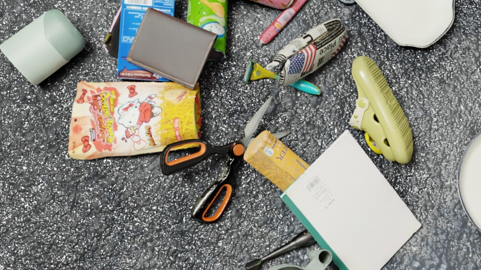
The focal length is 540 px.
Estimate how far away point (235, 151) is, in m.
0.845
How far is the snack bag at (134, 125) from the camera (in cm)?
86.5
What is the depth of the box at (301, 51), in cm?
90.0
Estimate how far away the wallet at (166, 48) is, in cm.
85.6
